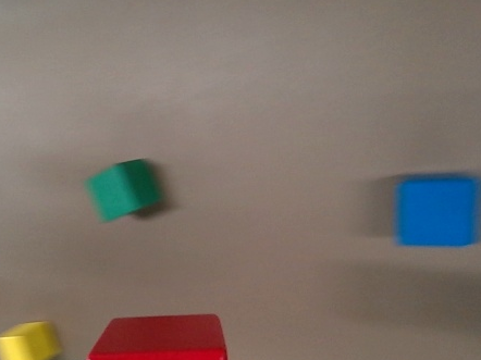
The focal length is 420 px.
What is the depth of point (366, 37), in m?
0.34
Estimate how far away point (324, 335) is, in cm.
41.4
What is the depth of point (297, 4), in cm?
35.2
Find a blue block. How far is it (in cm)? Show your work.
Position in the image: (439, 206)
Endpoints: (438, 175), (438, 246)
Apparent size = 246 - 175 = 71 px
True size: about 5.2 cm
Depth = focal length * true size / apparent size = 420 * 5.2 / 71 = 30.8 cm
